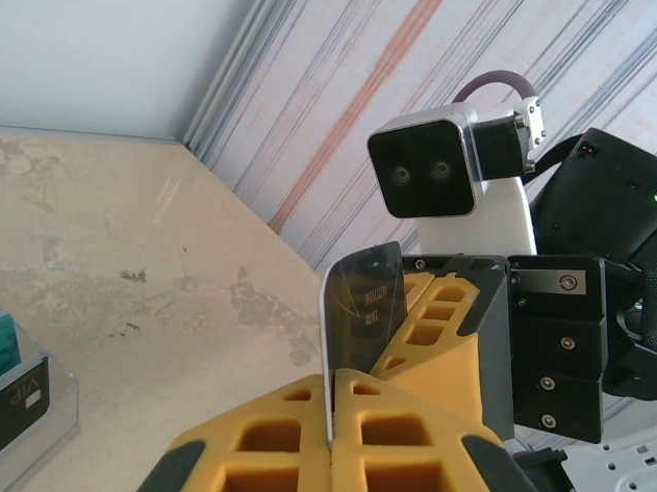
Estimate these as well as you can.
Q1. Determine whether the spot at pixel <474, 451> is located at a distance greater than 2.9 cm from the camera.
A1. yes

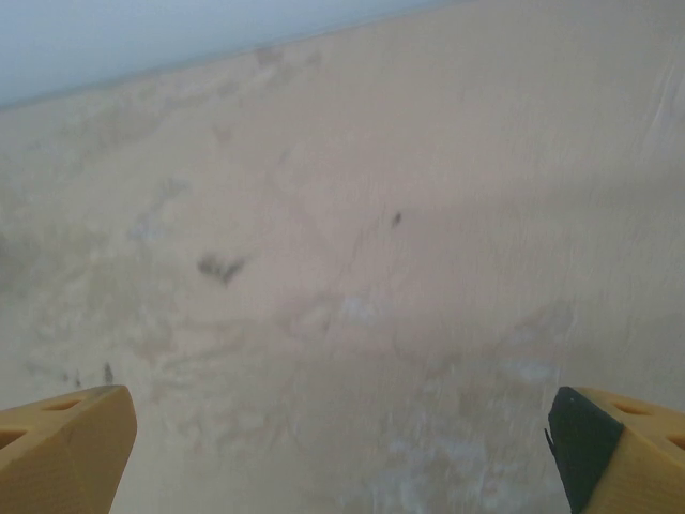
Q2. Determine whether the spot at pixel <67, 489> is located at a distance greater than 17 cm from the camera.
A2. no

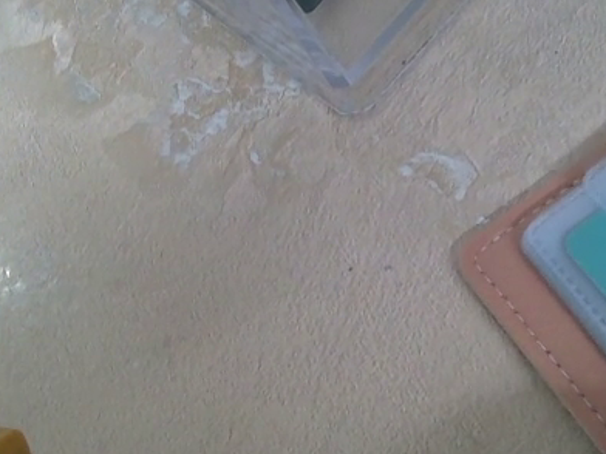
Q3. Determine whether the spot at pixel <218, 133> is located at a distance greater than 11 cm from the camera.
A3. yes

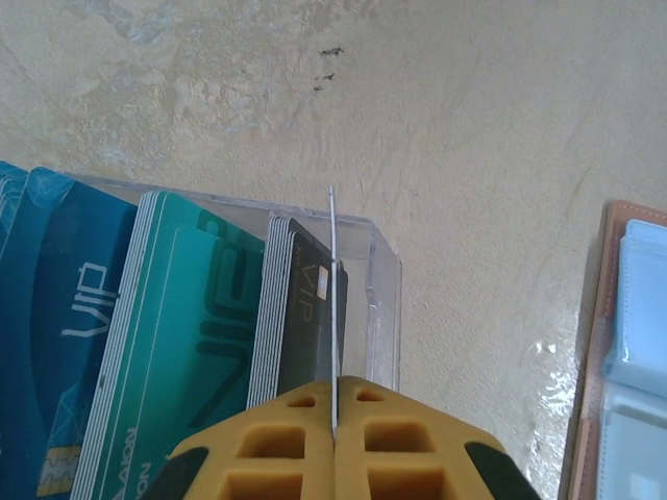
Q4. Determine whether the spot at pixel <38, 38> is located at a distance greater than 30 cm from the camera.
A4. no

